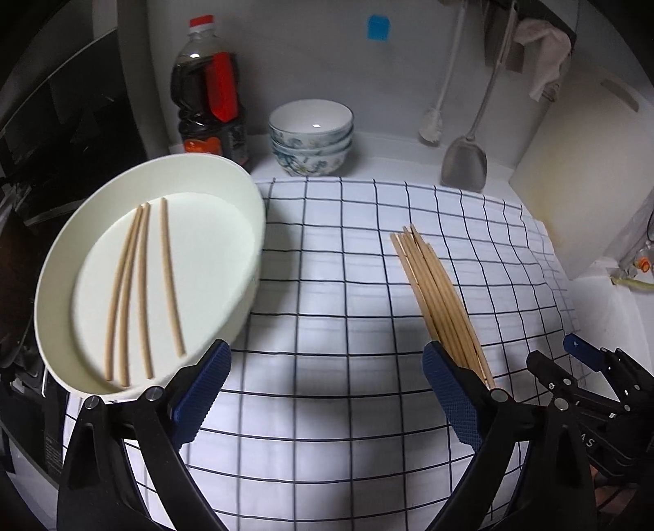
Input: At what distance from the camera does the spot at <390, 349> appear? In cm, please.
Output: approximately 22.7 centimeters
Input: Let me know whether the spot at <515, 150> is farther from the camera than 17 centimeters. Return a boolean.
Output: true
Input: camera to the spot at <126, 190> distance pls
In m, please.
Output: approximately 0.246 meters
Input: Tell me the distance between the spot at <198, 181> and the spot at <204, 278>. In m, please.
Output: approximately 0.139 meters
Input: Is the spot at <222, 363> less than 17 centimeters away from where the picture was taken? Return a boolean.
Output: true
